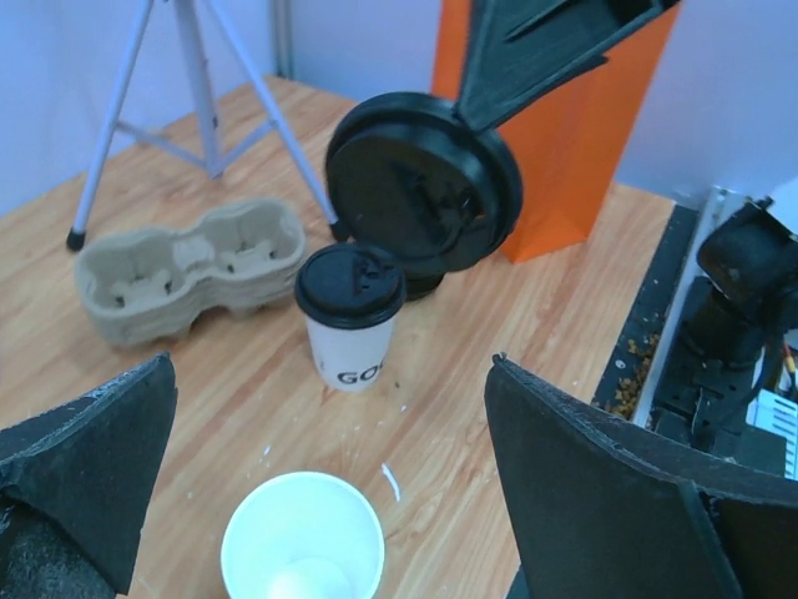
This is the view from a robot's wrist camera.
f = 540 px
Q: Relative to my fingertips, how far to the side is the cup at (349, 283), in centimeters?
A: Roughly 1.2 cm to the right.
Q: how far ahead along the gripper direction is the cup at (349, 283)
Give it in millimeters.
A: 200 mm from the fingertips.
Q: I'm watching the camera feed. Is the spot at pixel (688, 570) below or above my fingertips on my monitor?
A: In the picture, the spot at pixel (688, 570) is below the fingertips.
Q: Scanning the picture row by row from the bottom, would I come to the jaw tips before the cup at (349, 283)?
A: Yes.
